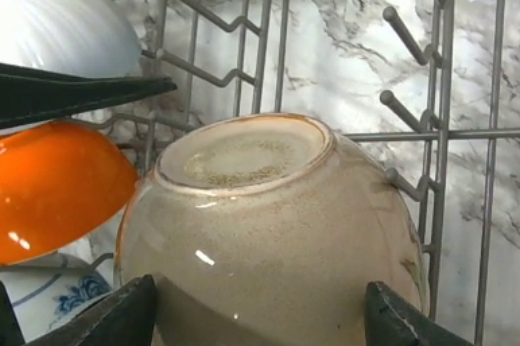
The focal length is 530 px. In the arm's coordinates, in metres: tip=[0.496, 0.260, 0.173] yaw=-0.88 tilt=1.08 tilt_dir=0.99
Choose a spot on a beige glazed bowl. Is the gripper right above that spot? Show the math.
Beige glazed bowl: at (263, 221)
Where the gripper would land: (263, 293)
Error right in the picture ≈ 0.004 m
Error up in the picture ≈ 0.020 m
Picture right, in the arm's axes = (cos(yaw), sin(yaw)) = (cos(-0.88), sin(-0.88)) = (0.637, -0.771)
Picture up, in the arm's axes = (-sin(yaw), cos(yaw)) = (0.771, 0.637)
Move = error right · picture right + error up · picture up = 0.004 · (0.637, -0.771) + 0.020 · (0.771, 0.637) = (0.018, 0.010) m
Goal = tip + move = (0.496, 0.260) + (0.018, 0.010) = (0.514, 0.270) m
Distance to move = √(0.018² + 0.010²) = 0.021 m
Lined up (within 0.02 m)? 0.021 ≥ 0.02, so no
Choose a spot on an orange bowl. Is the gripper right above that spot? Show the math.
Orange bowl: at (27, 193)
Where the gripper would land: (263, 293)
Error right in the picture ≈ -0.176 m
Error up in the picture ≈ 0.057 m
Picture right, in the arm's axes = (cos(yaw), sin(yaw)) = (cos(-0.88), sin(-0.88)) = (0.637, -0.771)
Picture up, in the arm's axes = (-sin(yaw), cos(yaw)) = (0.771, 0.637)
Move = error right · picture right + error up · picture up = -0.176 · (0.637, -0.771) + 0.057 · (0.771, 0.637) = (-0.068, 0.172) m
Goal = tip + move = (0.496, 0.260) + (-0.068, 0.172) = (0.428, 0.432) m
Distance to move = √((-0.068)² + 0.172²) = 0.185 m
Lined up (within 0.02 m)? 0.185 ≥ 0.02, so no
